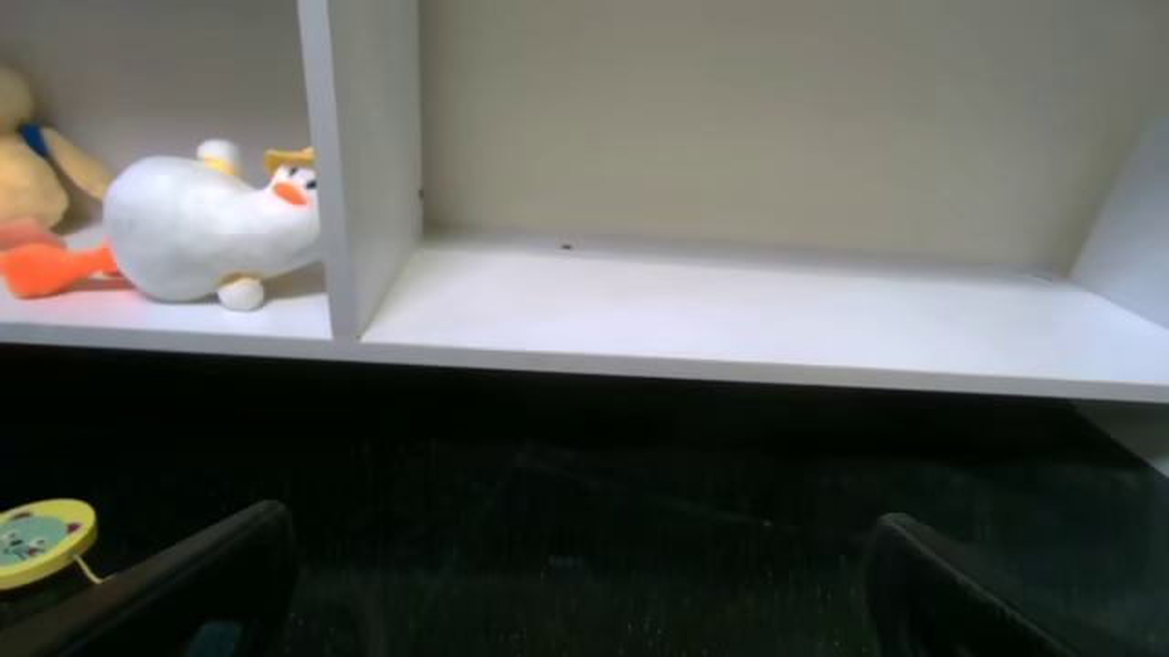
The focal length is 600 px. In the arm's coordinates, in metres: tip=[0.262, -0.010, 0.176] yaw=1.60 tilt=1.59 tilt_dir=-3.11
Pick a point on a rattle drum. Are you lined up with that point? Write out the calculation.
Rattle drum: pixel (37, 541)
Going straight down, the gripper lands: below the picture
Error right in the picture ≈ -0.265 m
Error up in the picture ≈ 0.136 m
Picture right, in the arm's axes = (cos(yaw), sin(yaw)) = (cos(1.60), sin(1.60)) = (-0.029, 1.000)
Picture up, in the arm's axes = (-sin(yaw), cos(yaw)) = (-1.000, -0.029)
Move = error right × picture right + error up × picture up = -0.265 × (-0.029, 1.000) + 0.136 × (-1.000, -0.029) = (-0.128, -0.269) m
New position = tip + move = (0.262, -0.010) + (-0.128, -0.269) = (0.134, -0.279) m
Distance to move = √((-0.128)² + (-0.269)²) = 0.298 m
Lined up (within 0.02 m)? 0.298 ≥ 0.02, so no
